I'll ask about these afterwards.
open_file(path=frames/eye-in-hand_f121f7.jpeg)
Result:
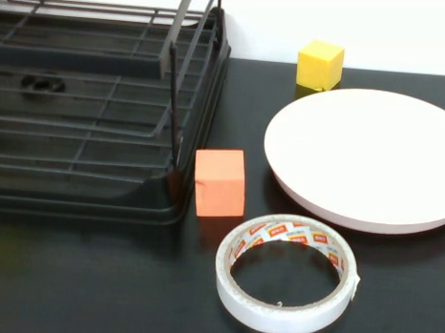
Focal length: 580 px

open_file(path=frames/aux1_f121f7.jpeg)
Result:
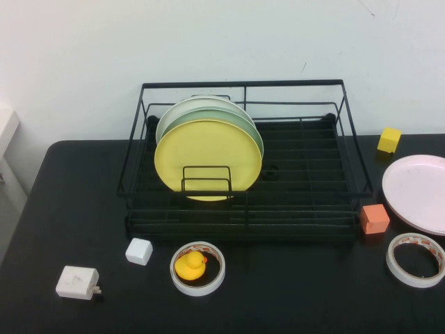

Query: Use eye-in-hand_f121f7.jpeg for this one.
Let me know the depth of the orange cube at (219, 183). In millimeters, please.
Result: Depth: 423 millimetres.
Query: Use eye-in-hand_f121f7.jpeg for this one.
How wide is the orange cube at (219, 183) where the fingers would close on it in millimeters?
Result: Something like 36 millimetres.
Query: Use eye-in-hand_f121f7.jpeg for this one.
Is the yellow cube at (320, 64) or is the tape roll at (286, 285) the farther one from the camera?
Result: That's the yellow cube.
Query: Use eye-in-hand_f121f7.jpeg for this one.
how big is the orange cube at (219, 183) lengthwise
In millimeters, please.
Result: That's around 52 millimetres.
